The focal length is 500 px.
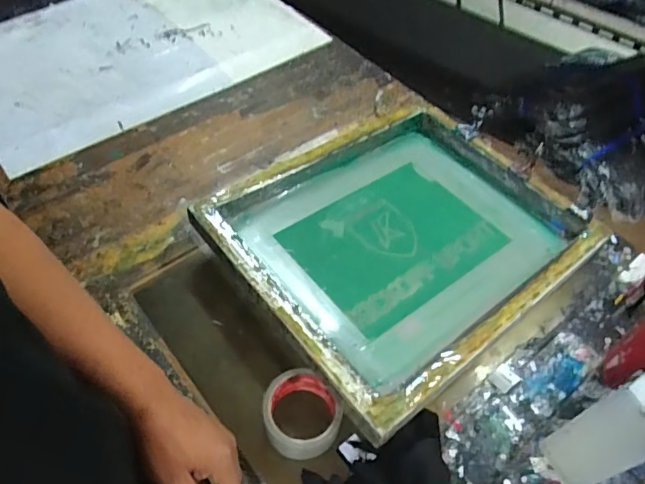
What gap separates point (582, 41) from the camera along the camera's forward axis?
1.627 meters

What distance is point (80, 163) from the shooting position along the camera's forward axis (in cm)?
86.0

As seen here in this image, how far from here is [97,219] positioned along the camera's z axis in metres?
0.800

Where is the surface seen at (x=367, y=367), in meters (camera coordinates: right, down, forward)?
(0.058, 0.161, 0.640)

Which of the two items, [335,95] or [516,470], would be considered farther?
[335,95]

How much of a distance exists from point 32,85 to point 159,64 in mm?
247

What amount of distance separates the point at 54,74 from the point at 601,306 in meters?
1.078

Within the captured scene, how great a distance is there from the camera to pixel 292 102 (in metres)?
1.004

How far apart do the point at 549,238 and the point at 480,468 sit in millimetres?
378

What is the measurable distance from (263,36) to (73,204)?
580 mm

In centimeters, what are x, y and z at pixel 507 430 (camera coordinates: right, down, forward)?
(23.2, 23.6, 62.5)

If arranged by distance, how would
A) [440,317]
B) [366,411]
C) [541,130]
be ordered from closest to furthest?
[366,411], [440,317], [541,130]

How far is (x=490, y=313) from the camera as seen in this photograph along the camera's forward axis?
2.207 ft

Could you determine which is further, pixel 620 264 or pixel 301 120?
pixel 301 120

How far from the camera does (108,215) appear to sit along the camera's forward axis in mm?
804

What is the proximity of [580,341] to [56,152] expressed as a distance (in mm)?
901

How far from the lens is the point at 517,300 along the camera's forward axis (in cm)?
67.9

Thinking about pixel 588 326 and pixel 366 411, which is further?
pixel 588 326

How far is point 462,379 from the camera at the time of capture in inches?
25.85

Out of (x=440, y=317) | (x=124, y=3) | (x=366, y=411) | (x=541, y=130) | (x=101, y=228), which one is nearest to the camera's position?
(x=366, y=411)

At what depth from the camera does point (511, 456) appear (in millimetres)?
602

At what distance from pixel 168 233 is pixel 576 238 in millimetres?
631

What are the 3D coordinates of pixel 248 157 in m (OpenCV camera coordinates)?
(-0.133, -0.152, 0.894)
